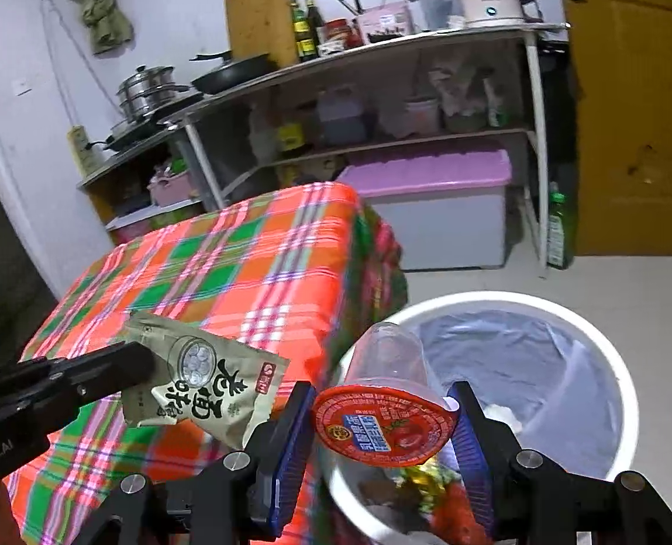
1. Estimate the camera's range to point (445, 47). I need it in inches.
34.0 inches
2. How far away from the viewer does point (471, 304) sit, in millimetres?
322 millimetres
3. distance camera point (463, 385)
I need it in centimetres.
10.7 centimetres
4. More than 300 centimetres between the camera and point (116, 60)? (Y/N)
N
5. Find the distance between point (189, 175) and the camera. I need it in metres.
1.129 metres
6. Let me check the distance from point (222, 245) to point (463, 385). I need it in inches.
17.1 inches
